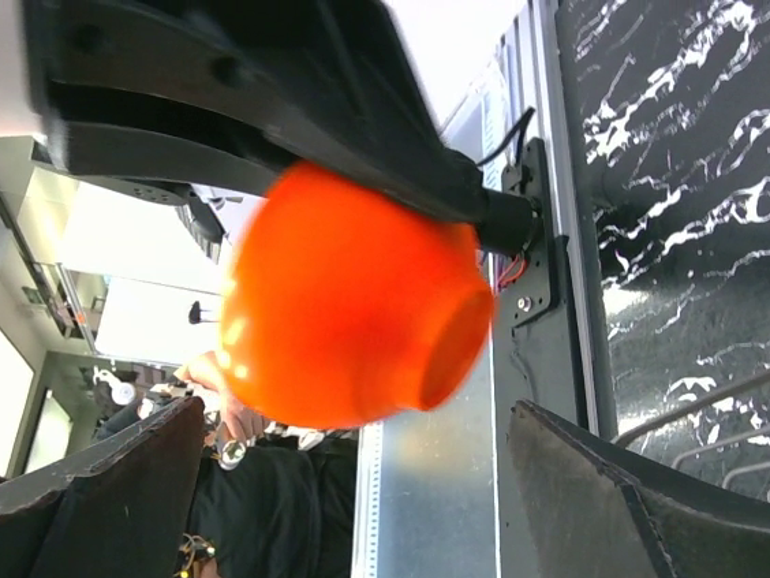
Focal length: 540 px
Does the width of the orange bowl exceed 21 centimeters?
No
